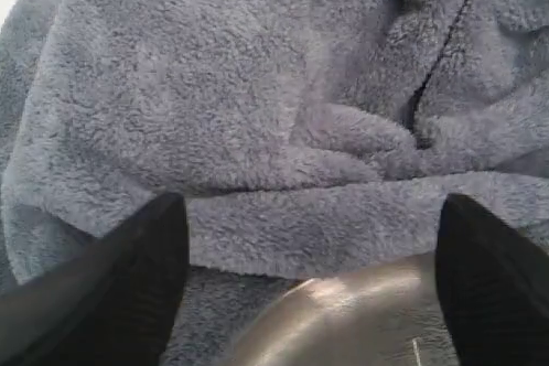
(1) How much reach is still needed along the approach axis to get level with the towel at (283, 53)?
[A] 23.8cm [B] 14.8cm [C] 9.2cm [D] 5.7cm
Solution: C
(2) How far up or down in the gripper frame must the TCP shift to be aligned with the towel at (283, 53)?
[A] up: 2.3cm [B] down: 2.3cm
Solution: A
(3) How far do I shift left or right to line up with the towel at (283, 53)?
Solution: left: 0.9cm
